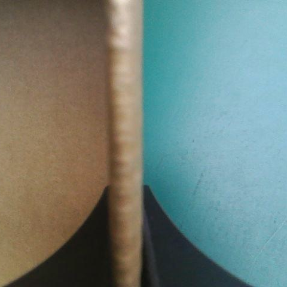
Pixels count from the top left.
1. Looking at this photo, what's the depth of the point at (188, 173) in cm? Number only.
32.6
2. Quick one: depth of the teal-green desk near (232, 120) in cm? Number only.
33.5
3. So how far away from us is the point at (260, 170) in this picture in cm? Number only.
31.5
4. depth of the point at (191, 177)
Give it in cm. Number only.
32.5
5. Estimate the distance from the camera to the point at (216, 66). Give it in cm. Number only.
35.7
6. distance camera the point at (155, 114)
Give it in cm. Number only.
35.6
